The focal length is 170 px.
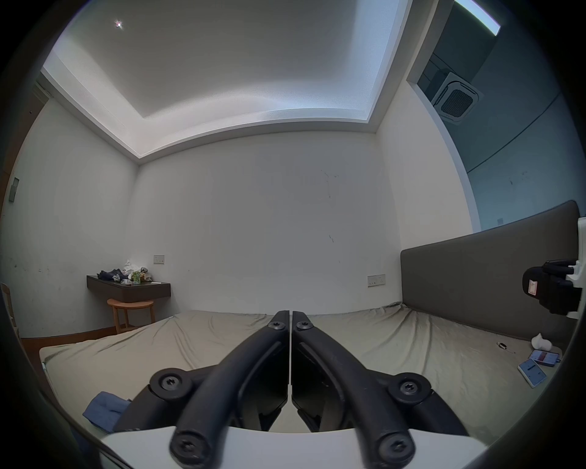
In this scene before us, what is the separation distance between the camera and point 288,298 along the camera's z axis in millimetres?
1416

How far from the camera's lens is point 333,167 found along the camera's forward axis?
1.624 meters

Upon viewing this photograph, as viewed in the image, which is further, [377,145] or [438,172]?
[377,145]

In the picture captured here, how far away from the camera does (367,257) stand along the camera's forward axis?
1.451 m

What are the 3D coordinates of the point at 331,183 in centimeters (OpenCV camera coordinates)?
(37.1, -50.4, 159.4)

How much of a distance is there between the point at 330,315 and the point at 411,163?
145.0 cm

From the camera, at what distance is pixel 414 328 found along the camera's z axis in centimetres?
77.2

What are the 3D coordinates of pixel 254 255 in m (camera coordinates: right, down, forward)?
(-0.341, 0.173, 1.496)

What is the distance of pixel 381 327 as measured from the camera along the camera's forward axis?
90.0 centimetres

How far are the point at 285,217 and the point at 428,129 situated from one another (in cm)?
140.2

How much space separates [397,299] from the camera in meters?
1.360

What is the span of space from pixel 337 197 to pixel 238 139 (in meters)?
1.298

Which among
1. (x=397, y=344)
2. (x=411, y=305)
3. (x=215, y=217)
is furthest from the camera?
(x=215, y=217)

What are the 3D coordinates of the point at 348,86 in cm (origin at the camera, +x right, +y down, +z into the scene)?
(61.4, -166.9, 141.1)

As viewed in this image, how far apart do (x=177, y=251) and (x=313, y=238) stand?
1.369 m

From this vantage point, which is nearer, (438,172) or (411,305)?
(438,172)

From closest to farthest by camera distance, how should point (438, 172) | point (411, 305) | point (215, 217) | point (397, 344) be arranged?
point (397, 344) → point (438, 172) → point (411, 305) → point (215, 217)

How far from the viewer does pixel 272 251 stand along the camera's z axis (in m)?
1.496

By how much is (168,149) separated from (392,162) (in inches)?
104.00

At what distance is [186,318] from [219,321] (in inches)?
11.82

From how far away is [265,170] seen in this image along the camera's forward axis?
5.395 ft

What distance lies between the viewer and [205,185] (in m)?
1.647

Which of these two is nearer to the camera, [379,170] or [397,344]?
[397,344]
